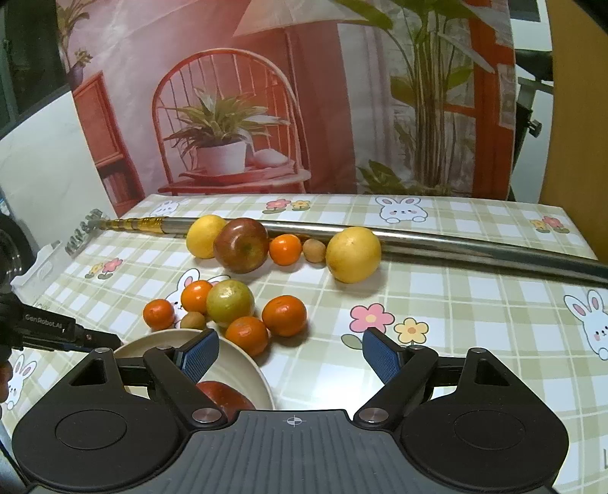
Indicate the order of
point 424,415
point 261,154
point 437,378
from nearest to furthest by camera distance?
point 424,415
point 437,378
point 261,154

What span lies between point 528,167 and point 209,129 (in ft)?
3.419

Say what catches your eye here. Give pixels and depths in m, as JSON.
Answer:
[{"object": "apple", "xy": [241, 244], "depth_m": 0.309}, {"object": "green tomato", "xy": [230, 303], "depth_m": 0.254}, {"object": "steel pole", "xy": [456, 243], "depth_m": 0.272}]

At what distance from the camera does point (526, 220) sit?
321mm

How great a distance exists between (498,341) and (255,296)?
24.9 cm

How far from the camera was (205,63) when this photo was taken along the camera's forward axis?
51.9 centimetres

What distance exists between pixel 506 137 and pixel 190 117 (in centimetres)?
75.8

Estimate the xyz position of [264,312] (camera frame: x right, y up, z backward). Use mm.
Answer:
(-25, -40, -249)

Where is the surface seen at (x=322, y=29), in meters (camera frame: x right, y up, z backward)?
(0.061, 0.479, -0.426)

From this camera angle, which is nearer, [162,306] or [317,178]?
[162,306]

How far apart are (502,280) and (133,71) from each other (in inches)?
35.60

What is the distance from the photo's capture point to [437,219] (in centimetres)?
36.1

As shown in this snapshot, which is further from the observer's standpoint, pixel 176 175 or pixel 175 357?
pixel 176 175

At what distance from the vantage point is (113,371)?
65mm

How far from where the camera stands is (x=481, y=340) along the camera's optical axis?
0.670 feet

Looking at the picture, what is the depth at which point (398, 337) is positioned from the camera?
0.231 metres

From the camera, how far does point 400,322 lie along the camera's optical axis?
0.795 feet

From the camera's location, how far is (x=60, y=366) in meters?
0.253
